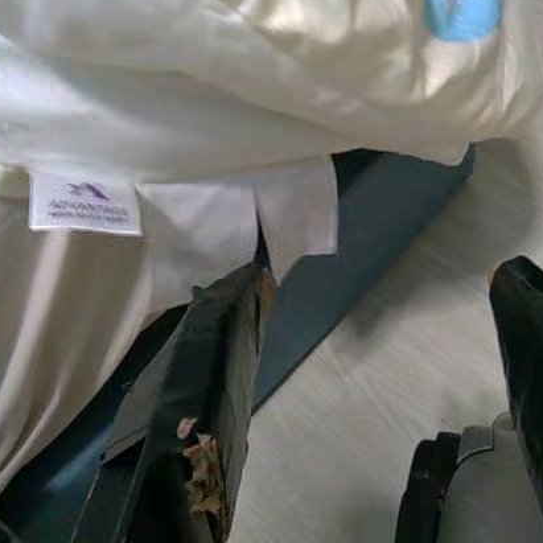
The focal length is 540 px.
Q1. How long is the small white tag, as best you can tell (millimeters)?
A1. About 39 millimeters.

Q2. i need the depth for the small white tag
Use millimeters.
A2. About 197 millimeters.

